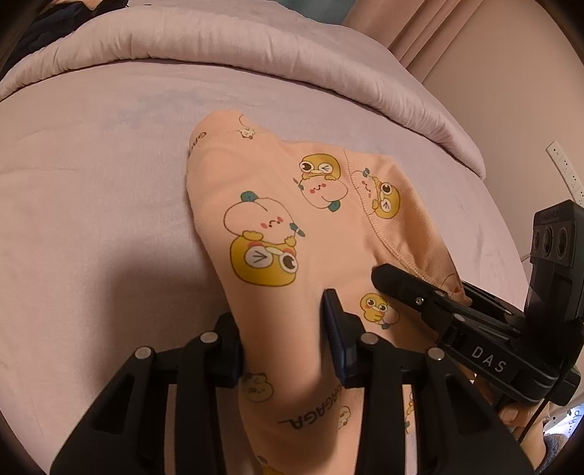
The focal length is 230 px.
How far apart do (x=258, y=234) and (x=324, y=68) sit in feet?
0.889

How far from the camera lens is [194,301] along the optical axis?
0.325 ft

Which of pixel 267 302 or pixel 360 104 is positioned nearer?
pixel 267 302

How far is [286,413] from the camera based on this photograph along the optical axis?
0.070m

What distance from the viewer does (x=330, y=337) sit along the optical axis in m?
0.087

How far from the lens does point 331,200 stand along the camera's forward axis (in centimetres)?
16.2

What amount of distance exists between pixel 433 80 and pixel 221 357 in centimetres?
135.1

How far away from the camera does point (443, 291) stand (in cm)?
11.8

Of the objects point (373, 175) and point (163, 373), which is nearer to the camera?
point (163, 373)

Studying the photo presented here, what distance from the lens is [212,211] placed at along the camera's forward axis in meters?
0.105

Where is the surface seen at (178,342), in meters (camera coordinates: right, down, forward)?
(-0.052, 0.048, 0.087)

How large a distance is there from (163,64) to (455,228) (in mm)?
440

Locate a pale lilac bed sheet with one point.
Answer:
(89,181)

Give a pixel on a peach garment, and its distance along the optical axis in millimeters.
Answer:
(277,218), 111 millimeters

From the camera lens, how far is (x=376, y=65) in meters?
0.345

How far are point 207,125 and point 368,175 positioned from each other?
0.133 m

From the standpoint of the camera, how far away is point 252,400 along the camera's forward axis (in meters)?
0.073

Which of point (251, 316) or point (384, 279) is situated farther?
point (384, 279)

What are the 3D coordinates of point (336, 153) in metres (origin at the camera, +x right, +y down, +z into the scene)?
(0.037, -0.069, 0.176)
